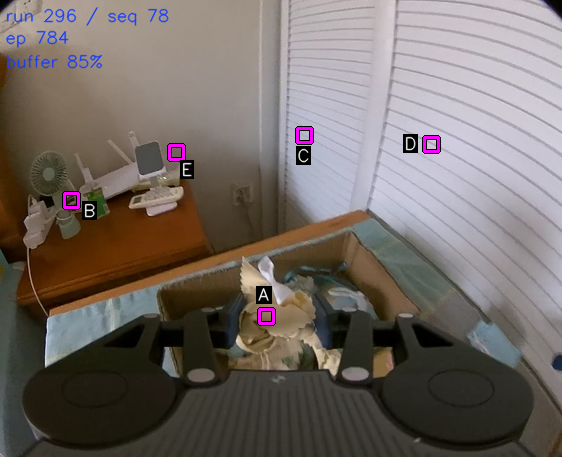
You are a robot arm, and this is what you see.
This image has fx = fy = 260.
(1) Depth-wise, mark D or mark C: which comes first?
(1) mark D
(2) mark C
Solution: 1
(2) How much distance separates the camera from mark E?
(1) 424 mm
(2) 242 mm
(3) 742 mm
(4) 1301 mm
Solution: 3
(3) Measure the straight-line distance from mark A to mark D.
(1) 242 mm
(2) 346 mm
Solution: 2
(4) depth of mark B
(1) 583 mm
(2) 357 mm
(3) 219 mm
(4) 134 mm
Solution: 1
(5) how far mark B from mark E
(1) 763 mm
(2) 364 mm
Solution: 2
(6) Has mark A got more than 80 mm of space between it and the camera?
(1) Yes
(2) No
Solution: 1
